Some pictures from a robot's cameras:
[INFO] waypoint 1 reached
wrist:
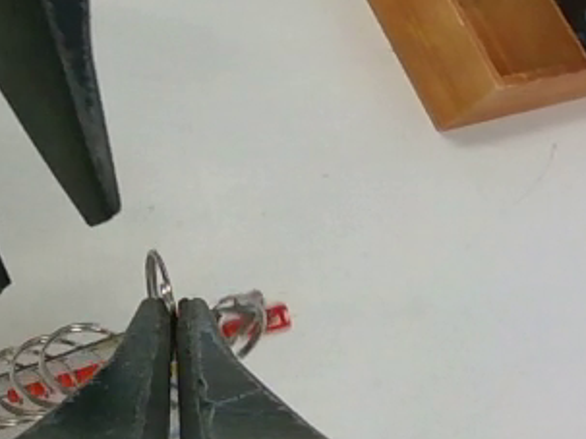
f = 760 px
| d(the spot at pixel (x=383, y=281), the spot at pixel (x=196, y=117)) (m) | 0.122 |
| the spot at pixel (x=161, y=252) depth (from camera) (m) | 0.321 |
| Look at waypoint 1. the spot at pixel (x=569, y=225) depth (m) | 0.473 |
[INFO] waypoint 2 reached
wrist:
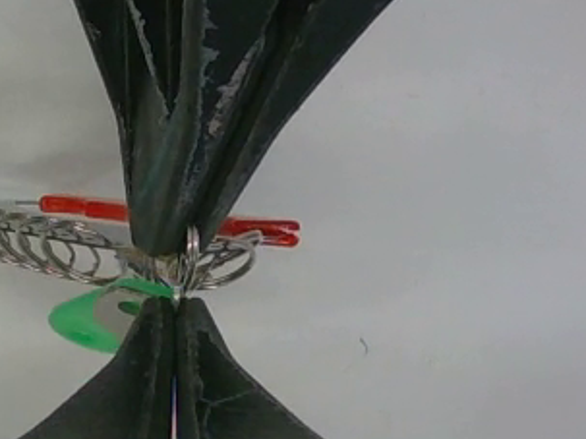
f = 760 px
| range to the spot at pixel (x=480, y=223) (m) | 0.401 |
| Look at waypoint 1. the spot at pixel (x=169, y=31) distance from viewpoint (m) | 0.372 |
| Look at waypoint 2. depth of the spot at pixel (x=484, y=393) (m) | 0.411 |
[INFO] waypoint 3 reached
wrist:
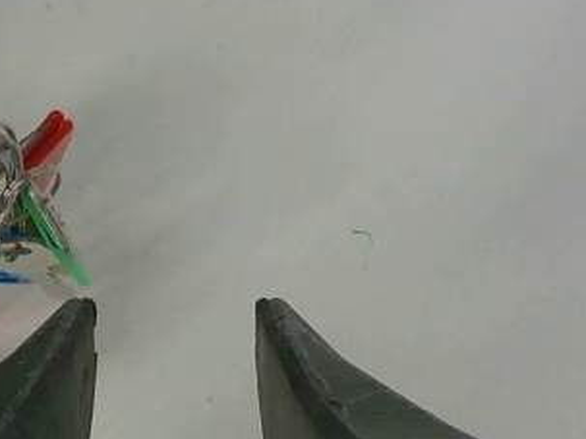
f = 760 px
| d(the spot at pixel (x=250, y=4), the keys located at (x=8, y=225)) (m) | 0.206 |
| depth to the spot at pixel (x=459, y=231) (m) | 0.340 |
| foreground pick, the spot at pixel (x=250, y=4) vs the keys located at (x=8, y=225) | keys located at (x=8, y=225) |
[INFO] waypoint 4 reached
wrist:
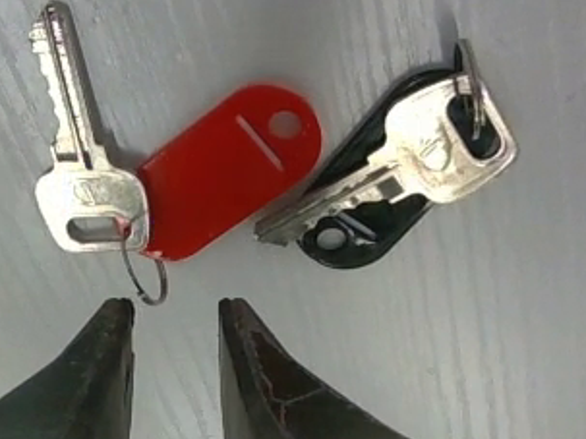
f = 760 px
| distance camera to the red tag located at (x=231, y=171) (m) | 0.151 |
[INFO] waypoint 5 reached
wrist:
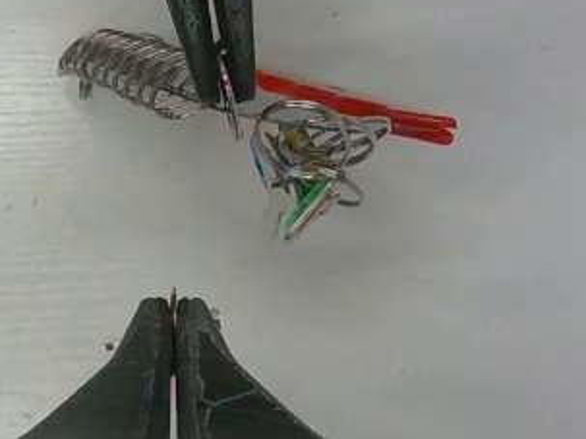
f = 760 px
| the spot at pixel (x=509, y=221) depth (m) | 0.321 |
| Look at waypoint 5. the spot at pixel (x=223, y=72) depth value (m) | 0.165 |
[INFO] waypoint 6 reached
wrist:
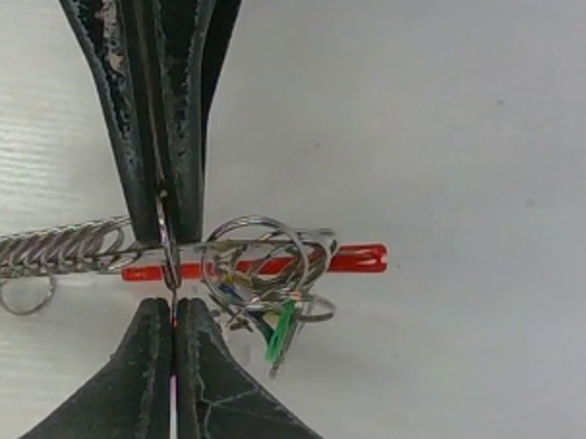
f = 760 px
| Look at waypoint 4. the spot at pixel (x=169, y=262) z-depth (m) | 0.165 |
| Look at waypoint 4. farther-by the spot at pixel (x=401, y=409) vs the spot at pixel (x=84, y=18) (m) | 0.051 |
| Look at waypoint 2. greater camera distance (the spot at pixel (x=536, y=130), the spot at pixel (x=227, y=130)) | spot at pixel (x=536, y=130) |
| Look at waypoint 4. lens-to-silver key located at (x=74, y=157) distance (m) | 0.150 |
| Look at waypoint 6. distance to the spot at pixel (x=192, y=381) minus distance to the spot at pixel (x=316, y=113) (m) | -0.214 |
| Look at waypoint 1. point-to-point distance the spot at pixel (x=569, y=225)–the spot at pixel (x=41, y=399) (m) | 0.383 |
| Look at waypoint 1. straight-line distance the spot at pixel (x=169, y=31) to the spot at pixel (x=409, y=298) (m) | 0.178 |
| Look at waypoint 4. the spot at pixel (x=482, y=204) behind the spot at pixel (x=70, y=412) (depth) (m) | 0.075 |
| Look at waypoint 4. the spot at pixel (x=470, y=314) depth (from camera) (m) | 0.175 |
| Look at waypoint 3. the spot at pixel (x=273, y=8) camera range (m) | 0.345 |
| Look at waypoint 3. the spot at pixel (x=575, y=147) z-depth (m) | 0.366 |
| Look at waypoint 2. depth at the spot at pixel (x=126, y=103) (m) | 0.151 |
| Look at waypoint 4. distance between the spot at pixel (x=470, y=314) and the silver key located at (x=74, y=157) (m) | 0.093 |
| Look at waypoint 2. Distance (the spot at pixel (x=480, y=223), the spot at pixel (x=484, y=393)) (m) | 0.090 |
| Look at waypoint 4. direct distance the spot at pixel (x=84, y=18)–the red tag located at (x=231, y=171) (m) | 0.041 |
